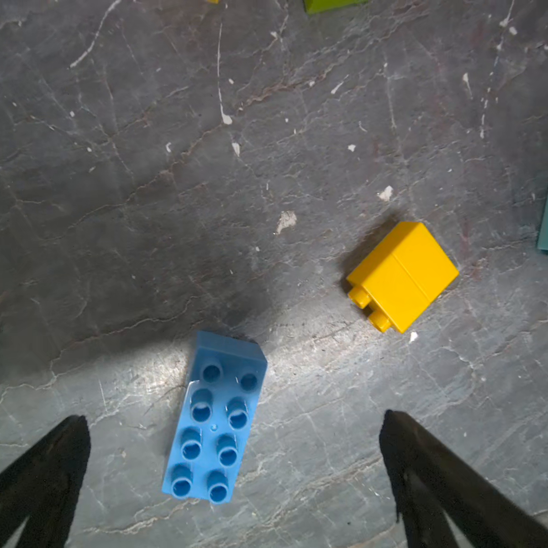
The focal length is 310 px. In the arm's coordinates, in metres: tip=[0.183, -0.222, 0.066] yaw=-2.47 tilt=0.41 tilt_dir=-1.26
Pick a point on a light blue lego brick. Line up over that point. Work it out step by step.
Light blue lego brick: at (229, 368)
Where the gripper would land: (223, 382)
Offset right in the image: about 0.002 m
Offset up in the image: about 0.006 m
Image right, in the arm's axes = (cos(yaw), sin(yaw)) = (cos(-2.47), sin(-2.47)) = (-0.783, -0.622)
Image up, in the arm's axes = (-sin(yaw), cos(yaw)) = (0.622, -0.783)
Move = offset right * image right + offset up * image up = 0.002 * (-0.783, -0.622) + 0.006 * (0.622, -0.783) = (0.002, -0.006) m
New position = tip + move = (0.183, -0.222) + (0.002, -0.006) = (0.185, -0.228) m
Distance to move = sqrt(0.002^2 + (-0.006)^2) = 0.006 m
Already lined up (within 0.02 m)? 0.006 < 0.02, so yes
